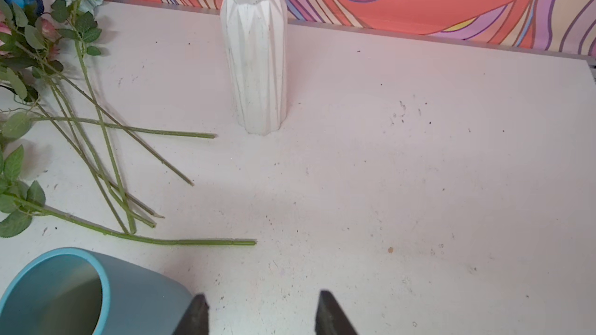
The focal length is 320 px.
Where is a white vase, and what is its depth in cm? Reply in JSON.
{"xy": [254, 10], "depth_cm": 34.4}
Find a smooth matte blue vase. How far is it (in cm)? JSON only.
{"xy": [73, 287], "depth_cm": 24.8}
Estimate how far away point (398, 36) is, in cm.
60.6
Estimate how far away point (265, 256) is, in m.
0.41
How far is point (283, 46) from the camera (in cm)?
39.1
